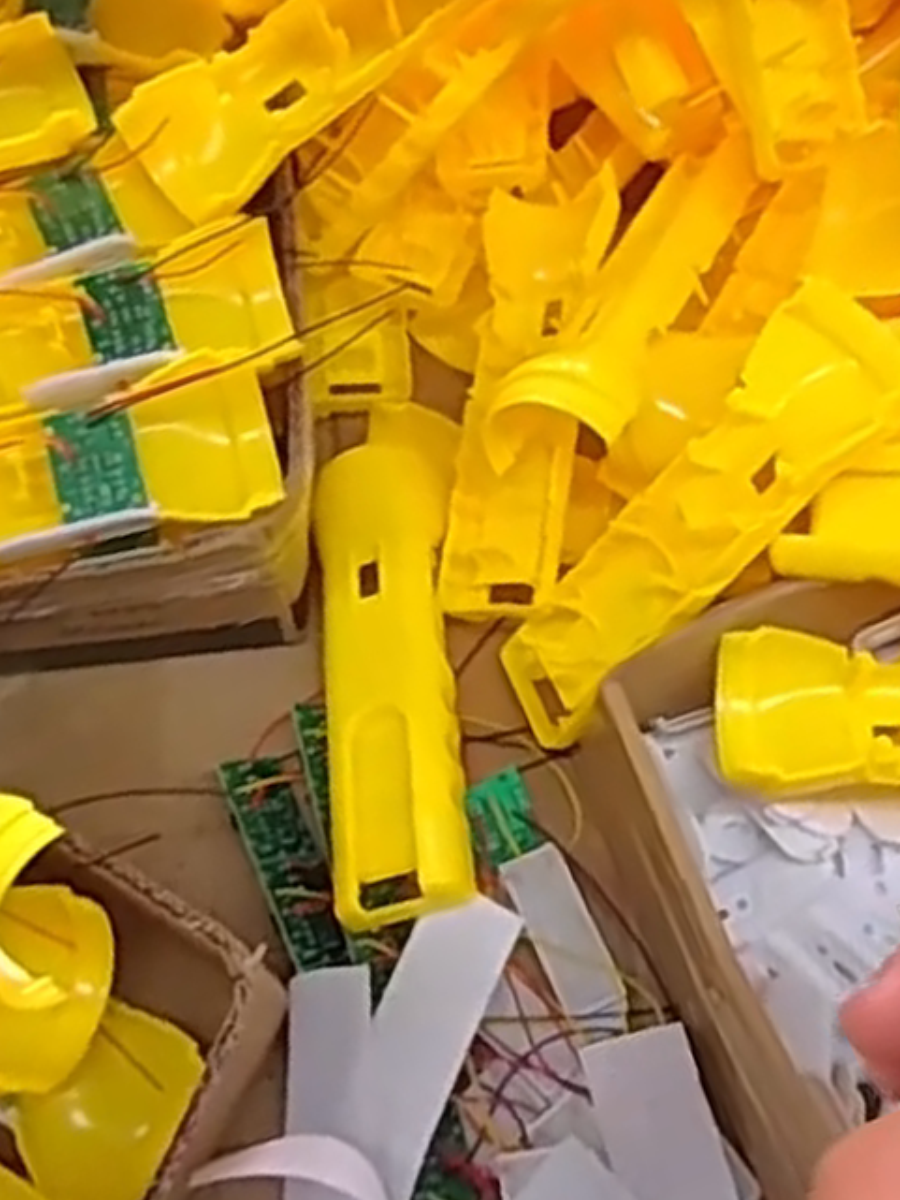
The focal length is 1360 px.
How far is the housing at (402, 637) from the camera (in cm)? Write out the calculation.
Endpoints: (382, 410), (405, 923)
True size ≈ 16.8 cm
Size in the image = √((405 - 382)² + (923 - 410)²) = 514 px
Distance from the camera = focal length × true size / size in the image = 1360 × 16.8 / 514 = 44.5 cm
